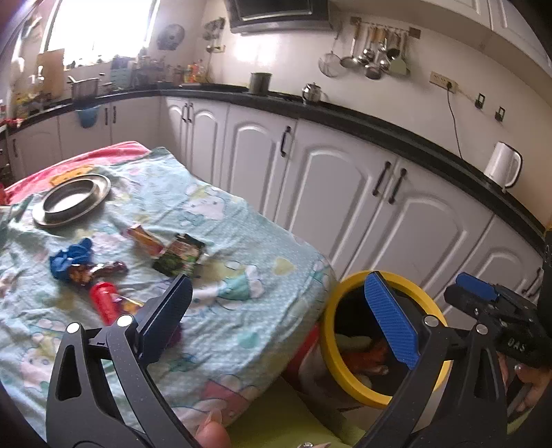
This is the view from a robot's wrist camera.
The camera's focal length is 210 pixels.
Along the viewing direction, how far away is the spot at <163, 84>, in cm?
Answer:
The depth is 136.6 cm.
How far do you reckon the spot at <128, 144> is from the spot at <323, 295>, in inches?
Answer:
30.1 in or so.
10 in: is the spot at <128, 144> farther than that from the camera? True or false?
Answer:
true
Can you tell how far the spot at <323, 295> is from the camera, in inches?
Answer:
That's 10.6 in.
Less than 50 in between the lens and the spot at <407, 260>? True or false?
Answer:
true
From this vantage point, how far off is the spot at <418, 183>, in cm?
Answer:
It's about 55.8 cm away.
